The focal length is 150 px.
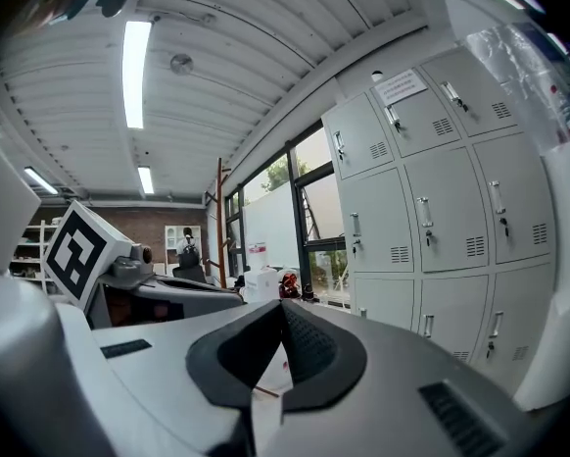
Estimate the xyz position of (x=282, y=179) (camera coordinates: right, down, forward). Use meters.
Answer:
(-0.036, -0.747, 2.208)

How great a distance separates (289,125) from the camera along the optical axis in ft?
5.57

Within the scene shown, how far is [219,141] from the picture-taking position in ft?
7.01

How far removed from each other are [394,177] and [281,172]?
191.1cm

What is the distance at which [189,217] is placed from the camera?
12.830ft

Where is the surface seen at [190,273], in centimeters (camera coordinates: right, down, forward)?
(-105.1, 50.0, 144.5)

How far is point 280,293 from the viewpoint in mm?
1689

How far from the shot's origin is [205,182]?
3388mm

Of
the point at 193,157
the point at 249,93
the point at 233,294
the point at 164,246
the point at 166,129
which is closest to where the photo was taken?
the point at 233,294

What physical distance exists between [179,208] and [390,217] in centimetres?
479.4

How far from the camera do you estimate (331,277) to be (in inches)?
67.62

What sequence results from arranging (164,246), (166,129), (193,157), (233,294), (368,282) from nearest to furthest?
1. (233,294)
2. (368,282)
3. (166,129)
4. (193,157)
5. (164,246)

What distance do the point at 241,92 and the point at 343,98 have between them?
117.7 centimetres

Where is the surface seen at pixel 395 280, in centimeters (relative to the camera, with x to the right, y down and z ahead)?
(45.1, 21.5, 50.8)

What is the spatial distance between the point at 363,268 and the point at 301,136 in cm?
191.7

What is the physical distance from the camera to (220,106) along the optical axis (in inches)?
58.50

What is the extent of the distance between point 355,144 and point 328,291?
5.429ft

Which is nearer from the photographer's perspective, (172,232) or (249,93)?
(249,93)

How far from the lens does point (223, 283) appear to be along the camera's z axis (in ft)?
2.61

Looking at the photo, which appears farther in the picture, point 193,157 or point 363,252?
point 193,157

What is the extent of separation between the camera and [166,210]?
350.7 cm

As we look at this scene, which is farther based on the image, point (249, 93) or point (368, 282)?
point (249, 93)

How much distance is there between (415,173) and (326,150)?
4.547 feet
